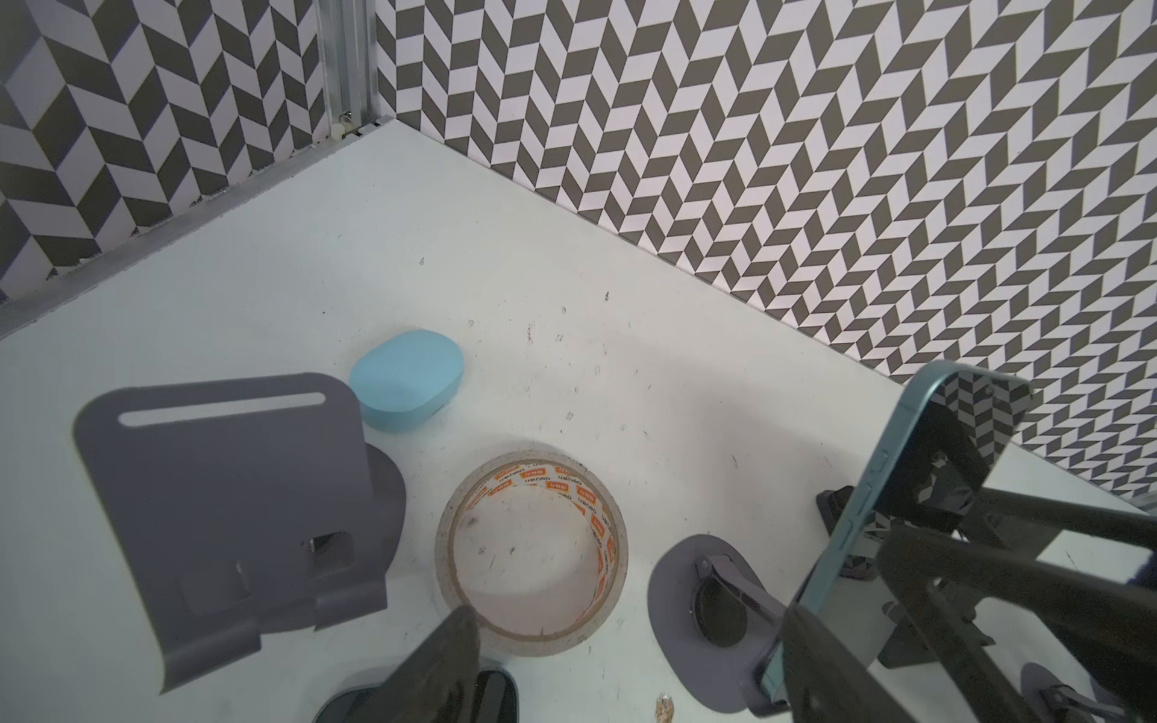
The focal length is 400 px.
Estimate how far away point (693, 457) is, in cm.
30.3
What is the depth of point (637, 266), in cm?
42.2
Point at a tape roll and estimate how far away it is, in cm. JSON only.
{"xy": [532, 503], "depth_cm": 23.0}
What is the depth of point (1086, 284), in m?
0.430
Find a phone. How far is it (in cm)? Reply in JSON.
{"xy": [962, 405], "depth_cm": 14.5}
